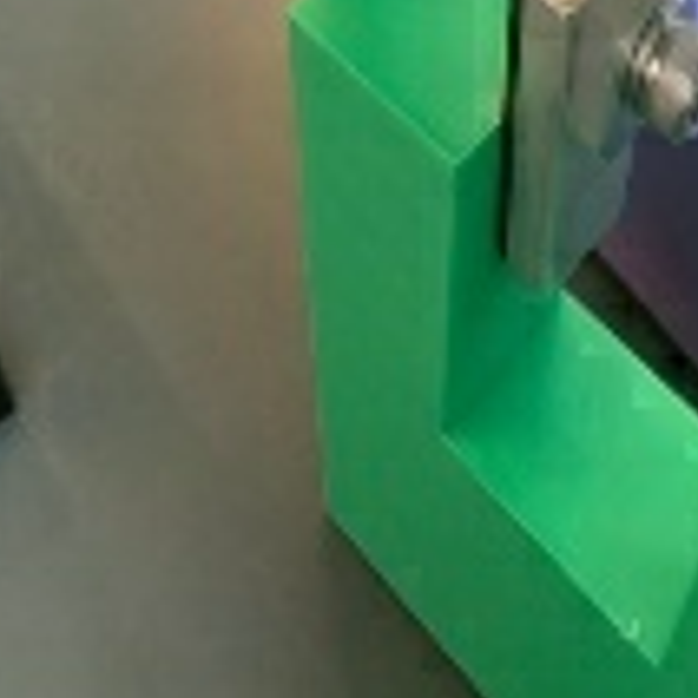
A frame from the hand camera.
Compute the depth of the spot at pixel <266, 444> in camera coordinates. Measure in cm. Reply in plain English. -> About 22.1cm.
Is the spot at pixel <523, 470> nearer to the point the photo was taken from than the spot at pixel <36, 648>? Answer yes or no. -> Yes.
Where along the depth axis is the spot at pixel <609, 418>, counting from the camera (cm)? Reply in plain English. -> Estimated at 16.4cm.
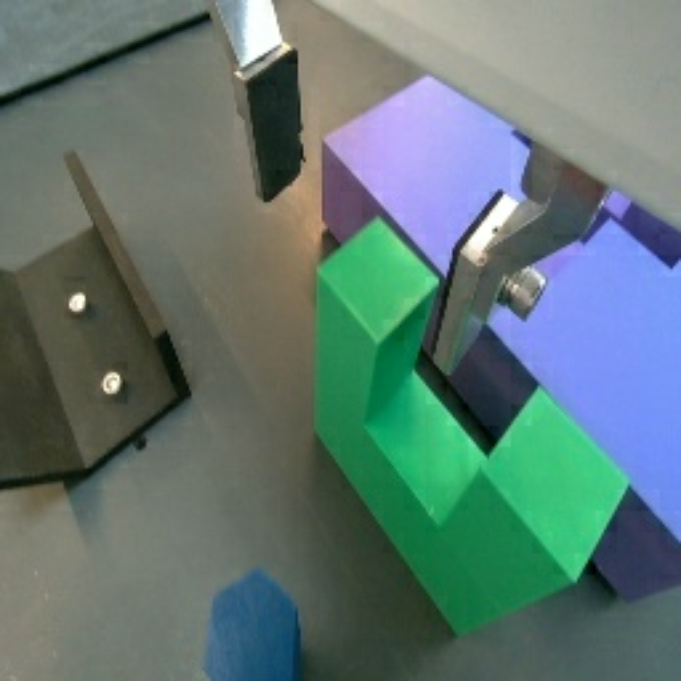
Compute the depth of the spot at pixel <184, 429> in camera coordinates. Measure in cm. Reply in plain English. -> About 22.2cm.
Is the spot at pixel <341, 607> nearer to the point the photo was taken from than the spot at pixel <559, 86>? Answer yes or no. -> No.
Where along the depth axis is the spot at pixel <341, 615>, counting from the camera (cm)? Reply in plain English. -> Estimated at 18.7cm.
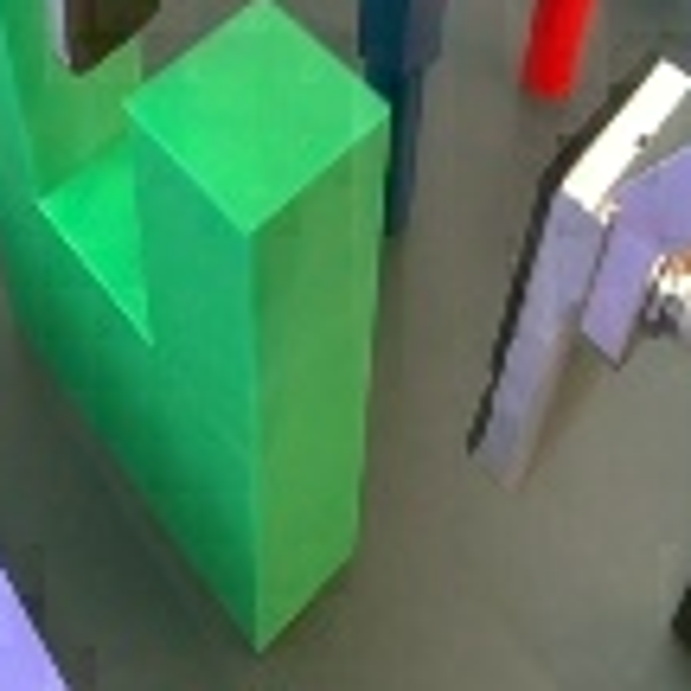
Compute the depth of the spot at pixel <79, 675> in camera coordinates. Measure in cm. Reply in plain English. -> About 21.4cm.
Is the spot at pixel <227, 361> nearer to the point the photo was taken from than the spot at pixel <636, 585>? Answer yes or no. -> Yes.
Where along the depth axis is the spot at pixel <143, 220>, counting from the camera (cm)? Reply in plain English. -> Estimated at 16.9cm.
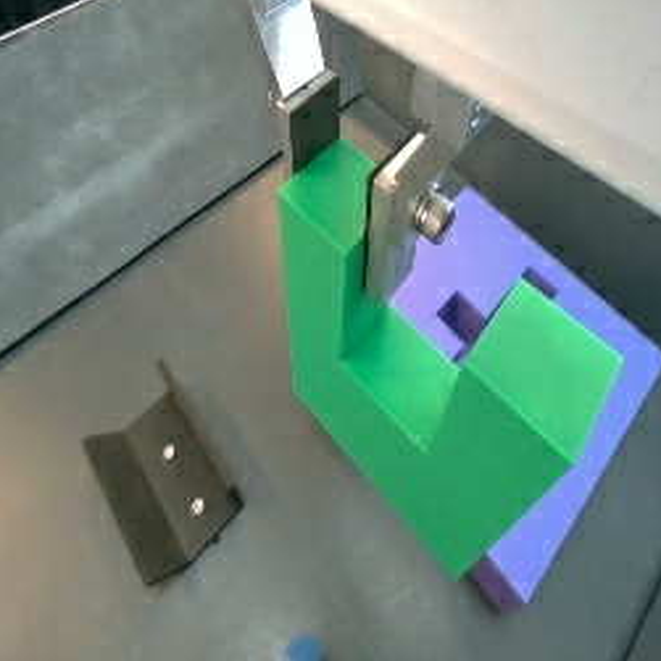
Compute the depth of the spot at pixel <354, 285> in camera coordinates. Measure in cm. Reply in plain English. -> About 13.9cm.
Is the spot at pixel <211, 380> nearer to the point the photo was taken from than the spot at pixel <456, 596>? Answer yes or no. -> No.
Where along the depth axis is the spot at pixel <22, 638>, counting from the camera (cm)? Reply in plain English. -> Estimated at 32.6cm.
